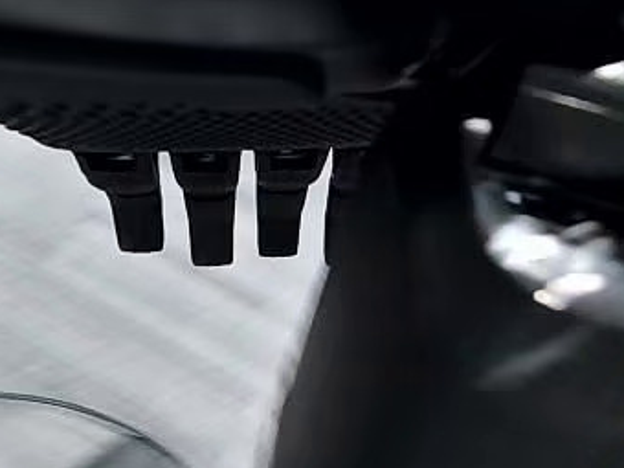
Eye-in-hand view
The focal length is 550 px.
<question>How far into the scene is pixel (602, 226), counting from the camera? In cm, please.</question>
<answer>Approximately 6.6 centimetres</answer>
<question>Depth ordering question: pixel (380, 448) in front of pixel (65, 322) relative to the camera?</question>
<answer>Yes</answer>
<question>What depth does the camera see pixel (39, 274) at? In cm, please.</question>
<answer>Approximately 65.3 centimetres</answer>
<question>Of the two, pixel (228, 136) and pixel (120, 421), which one is farther back?</question>
<answer>Pixel (120, 421)</answer>
<question>In the actual world, pixel (228, 136) is how far from pixel (366, 175)? In cm, please.</question>
<answer>Approximately 2.3 centimetres</answer>
<question>Looking at this photo, what's the depth of pixel (366, 175)? In cm, please.</question>
<answer>Approximately 7.4 centimetres</answer>
<question>How much distance lies between pixel (602, 226) and pixel (380, 448), point to point? In cm, please.</question>
<answer>Approximately 3.7 centimetres</answer>
